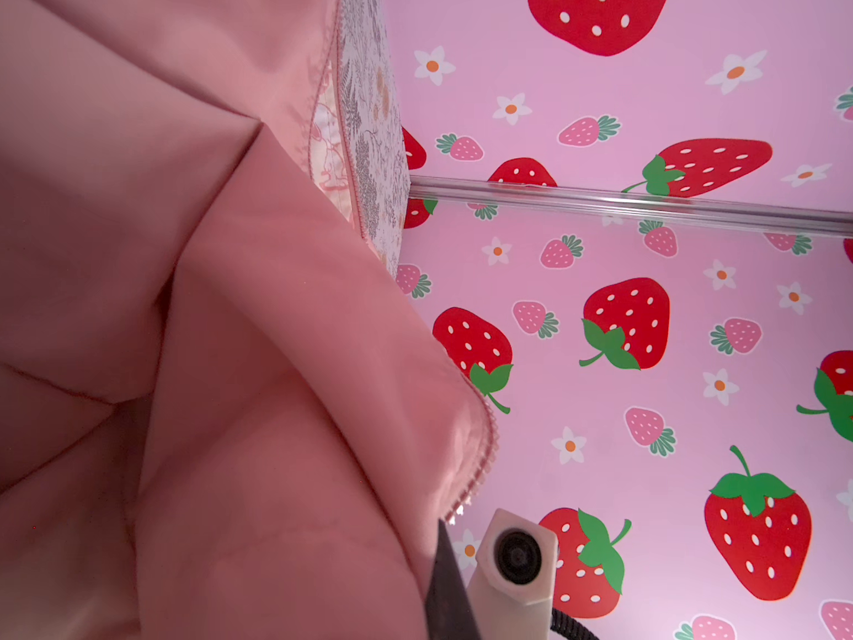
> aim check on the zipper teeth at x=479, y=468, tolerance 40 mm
yes
